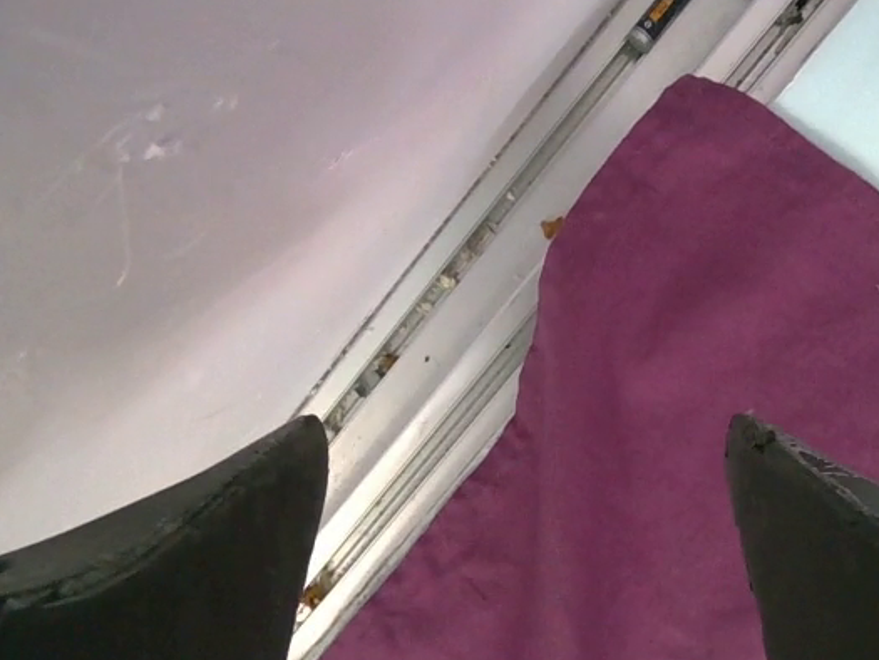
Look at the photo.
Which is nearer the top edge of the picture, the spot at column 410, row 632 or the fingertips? The fingertips
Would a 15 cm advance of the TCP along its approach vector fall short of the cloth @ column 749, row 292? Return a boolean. False
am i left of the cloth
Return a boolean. True
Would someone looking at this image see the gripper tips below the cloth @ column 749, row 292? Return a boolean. True
